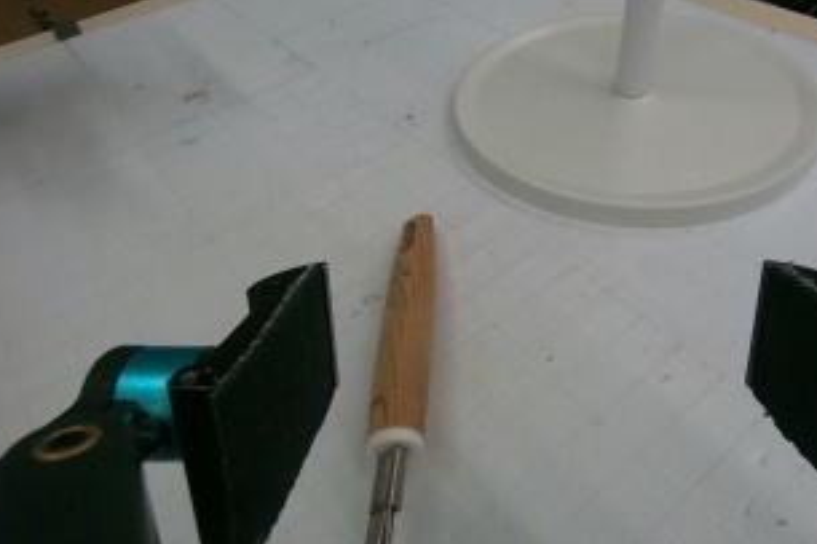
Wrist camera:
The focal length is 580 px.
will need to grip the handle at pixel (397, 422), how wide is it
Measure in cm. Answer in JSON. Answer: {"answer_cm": 1.9}
